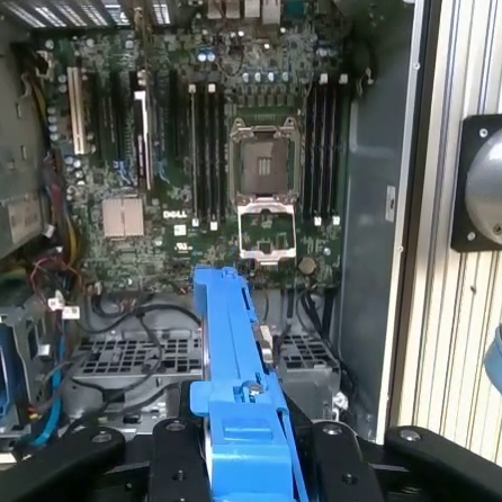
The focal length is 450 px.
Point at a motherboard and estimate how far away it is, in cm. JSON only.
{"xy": [198, 143], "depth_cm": 48.1}
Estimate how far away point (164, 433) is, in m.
0.110
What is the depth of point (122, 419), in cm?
46.9
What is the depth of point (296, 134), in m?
0.483
